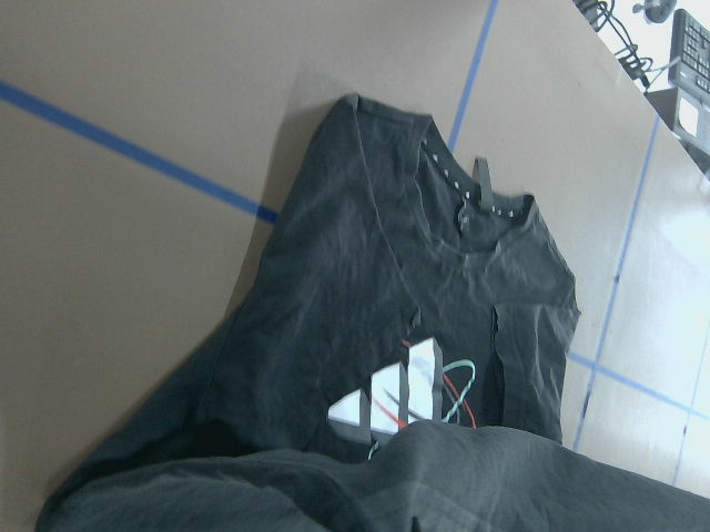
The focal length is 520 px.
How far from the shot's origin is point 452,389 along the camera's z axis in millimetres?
545

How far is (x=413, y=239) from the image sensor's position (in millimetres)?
495

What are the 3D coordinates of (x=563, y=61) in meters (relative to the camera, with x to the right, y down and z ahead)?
(0.253, -0.254, 0.629)

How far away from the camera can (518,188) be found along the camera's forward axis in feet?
1.96

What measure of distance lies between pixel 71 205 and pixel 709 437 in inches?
47.91

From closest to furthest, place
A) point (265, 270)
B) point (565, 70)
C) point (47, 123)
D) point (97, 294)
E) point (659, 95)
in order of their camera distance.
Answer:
point (47, 123) < point (97, 294) < point (265, 270) < point (565, 70) < point (659, 95)

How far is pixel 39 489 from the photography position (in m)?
0.32

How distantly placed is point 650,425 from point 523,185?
0.54 m

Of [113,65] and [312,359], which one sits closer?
[113,65]

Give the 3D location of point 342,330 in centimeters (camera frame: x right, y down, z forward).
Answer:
(-1.2, 5.4, 45.3)

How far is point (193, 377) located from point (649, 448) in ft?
2.71

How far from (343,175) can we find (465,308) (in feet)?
0.70

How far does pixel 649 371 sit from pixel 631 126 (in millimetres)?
398

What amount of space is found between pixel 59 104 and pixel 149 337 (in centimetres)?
15.8

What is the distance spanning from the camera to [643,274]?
2.642 feet

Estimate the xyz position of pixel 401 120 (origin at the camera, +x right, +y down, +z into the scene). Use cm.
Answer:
(4.2, -13.6, 47.1)

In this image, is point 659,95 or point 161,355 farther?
point 659,95

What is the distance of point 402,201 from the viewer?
1.579ft

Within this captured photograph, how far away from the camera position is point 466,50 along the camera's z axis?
52.4 centimetres

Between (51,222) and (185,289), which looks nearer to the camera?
(51,222)

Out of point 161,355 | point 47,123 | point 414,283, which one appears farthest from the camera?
point 414,283

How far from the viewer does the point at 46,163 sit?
31.0 centimetres

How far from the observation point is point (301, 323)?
0.43m
